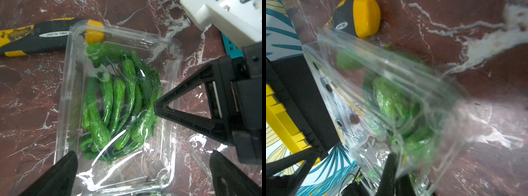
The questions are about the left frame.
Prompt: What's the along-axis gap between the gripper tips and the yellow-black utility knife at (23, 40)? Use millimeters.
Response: 97 millimeters

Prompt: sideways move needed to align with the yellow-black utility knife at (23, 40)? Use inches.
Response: left: 5.4 inches

